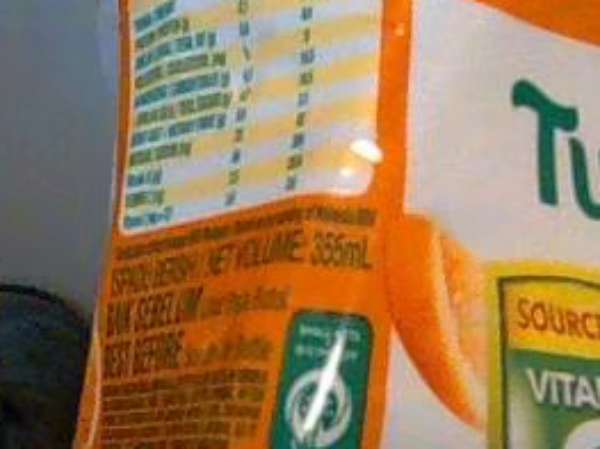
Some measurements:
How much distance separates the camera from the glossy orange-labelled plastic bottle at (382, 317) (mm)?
About 61 millimetres.
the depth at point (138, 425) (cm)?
About 6.5 centimetres.
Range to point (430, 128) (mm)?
About 63 millimetres.
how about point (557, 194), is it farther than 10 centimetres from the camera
No.
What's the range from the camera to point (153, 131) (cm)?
About 7.2 centimetres.
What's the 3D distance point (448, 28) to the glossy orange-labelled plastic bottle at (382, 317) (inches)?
About 0.8 inches.
